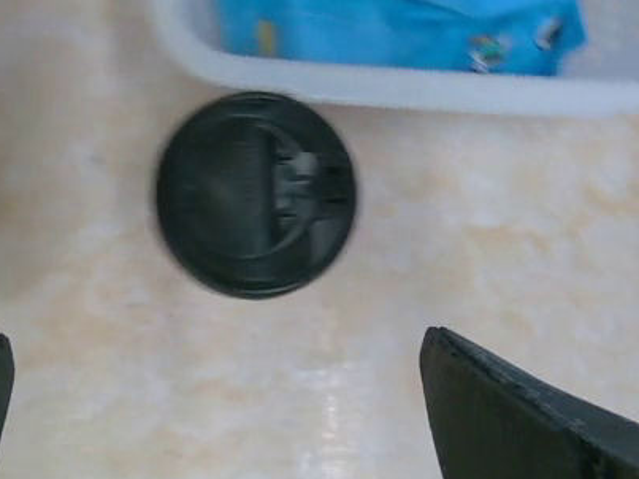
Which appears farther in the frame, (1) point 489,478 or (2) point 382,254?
(2) point 382,254

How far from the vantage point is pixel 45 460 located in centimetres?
34.8

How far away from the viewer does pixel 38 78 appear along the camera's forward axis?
0.369 m

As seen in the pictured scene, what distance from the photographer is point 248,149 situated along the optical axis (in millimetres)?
282

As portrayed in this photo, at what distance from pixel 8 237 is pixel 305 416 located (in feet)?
0.624

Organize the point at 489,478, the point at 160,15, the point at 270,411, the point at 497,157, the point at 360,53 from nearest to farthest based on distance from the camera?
the point at 489,478 → the point at 160,15 → the point at 360,53 → the point at 270,411 → the point at 497,157

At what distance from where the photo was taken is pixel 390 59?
35.7 centimetres

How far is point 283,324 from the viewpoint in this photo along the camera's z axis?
38.1cm

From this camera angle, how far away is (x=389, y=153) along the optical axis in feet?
1.327

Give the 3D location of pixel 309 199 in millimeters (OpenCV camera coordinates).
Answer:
(-5, -17, 286)

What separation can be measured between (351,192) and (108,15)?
0.640 feet

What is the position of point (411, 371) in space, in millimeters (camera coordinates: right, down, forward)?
(50, 74, 393)

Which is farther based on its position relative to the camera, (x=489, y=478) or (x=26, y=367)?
(x=26, y=367)

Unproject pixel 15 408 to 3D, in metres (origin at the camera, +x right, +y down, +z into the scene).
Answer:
(-0.163, 0.090, 0.348)

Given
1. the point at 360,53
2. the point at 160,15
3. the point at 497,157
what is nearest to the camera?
the point at 160,15

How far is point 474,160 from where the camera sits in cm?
41.4

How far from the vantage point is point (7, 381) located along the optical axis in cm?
13.7

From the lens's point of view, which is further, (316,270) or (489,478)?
(316,270)

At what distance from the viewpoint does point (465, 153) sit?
414mm

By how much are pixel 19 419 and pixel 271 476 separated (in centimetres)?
13.9

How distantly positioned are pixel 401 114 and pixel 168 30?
170 mm

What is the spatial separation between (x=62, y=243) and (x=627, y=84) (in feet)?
0.938

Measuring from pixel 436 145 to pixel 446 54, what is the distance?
55 mm
